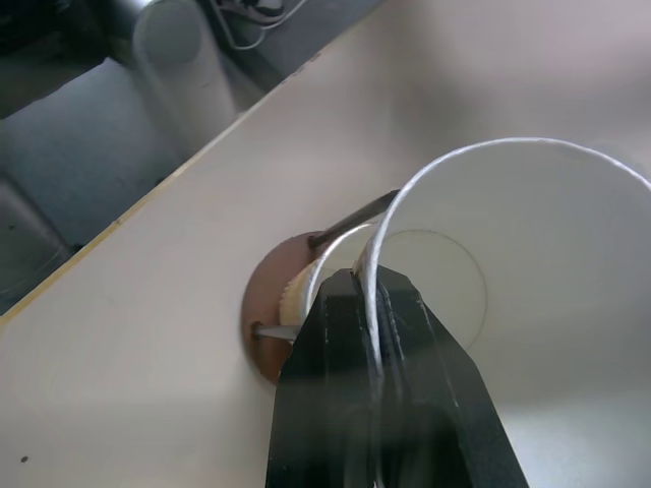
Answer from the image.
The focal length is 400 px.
Is point (237, 260) nearer the camera than point (491, 262), or is it the reverse?
point (491, 262)

How far does the cup at (445, 269) lie from the point of view of this shot, in cm?
around 15.5cm

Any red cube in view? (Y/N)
N

Order point (408, 44) and point (127, 307) by distance to the camera: which is closest?
point (127, 307)

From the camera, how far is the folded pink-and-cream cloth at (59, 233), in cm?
I'd need a view that shows the folded pink-and-cream cloth, and this one doesn't.

